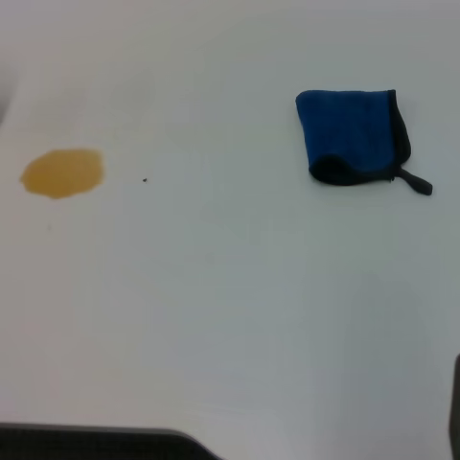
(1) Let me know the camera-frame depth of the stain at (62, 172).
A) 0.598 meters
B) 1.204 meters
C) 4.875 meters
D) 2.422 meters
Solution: A
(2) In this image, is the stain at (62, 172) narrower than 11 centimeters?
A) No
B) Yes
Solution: B
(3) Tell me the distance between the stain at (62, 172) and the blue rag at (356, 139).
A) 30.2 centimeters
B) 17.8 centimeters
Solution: A
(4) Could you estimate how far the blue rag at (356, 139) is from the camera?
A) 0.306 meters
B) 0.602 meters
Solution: B
